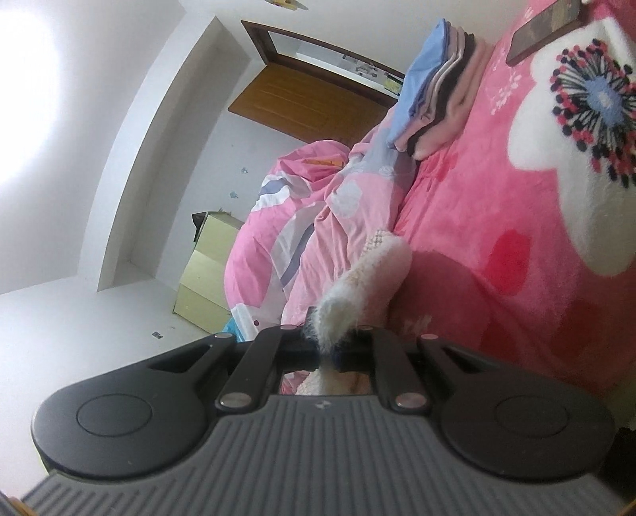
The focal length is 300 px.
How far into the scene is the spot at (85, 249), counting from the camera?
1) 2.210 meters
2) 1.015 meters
1
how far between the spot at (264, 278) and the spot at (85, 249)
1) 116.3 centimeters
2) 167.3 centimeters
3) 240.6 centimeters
3
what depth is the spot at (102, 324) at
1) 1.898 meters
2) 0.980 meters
1
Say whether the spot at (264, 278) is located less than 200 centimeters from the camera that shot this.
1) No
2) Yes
2
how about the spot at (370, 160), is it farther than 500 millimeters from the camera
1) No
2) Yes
2
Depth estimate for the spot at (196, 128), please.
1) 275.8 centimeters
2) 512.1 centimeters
1
